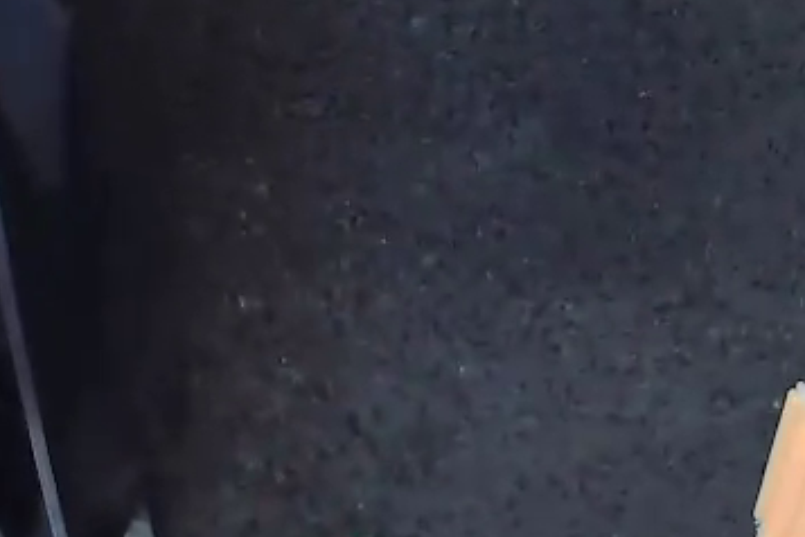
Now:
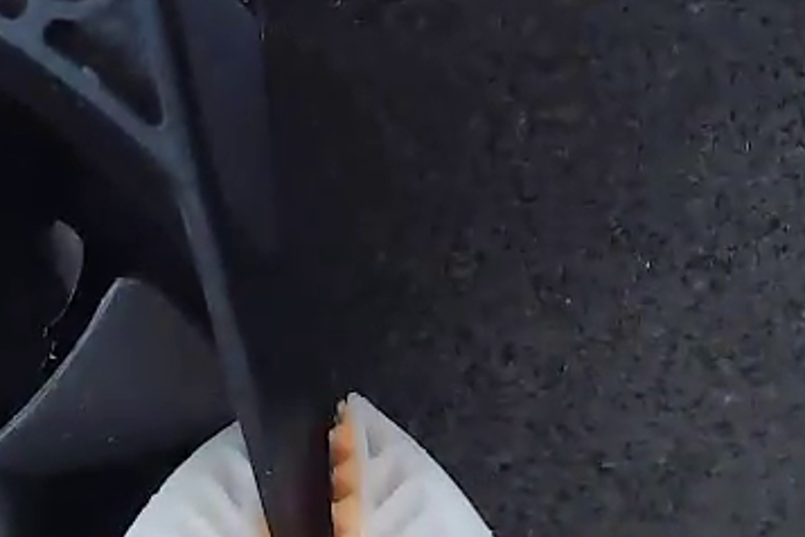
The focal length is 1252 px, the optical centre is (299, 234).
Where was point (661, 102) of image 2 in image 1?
[389, 99]
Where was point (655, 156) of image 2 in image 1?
[385, 144]
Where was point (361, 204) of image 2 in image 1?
[150, 176]
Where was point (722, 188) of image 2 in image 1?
[444, 174]
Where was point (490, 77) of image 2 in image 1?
[251, 74]
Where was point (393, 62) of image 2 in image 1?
[177, 60]
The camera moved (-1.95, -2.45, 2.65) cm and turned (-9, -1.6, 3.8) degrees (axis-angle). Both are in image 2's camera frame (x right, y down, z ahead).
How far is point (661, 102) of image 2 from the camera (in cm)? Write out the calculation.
Same point in image 1: (389, 99)
Lens distortion: too large to triangulate
Depth ≈ 10.3 cm
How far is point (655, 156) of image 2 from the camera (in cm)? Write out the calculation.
Same point in image 1: (385, 144)
Lens distortion: too large to triangulate
Depth ≈ 10.5 cm
